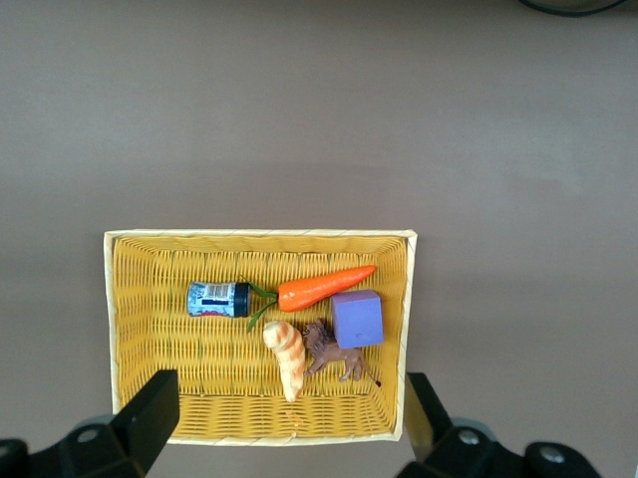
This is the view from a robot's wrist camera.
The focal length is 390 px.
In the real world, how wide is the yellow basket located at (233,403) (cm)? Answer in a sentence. My estimate is 37.8 cm.
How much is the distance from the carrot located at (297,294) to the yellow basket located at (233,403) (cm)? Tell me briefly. 19.4 cm or so.
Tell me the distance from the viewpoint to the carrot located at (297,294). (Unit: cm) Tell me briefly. Approximately 51.7 cm.
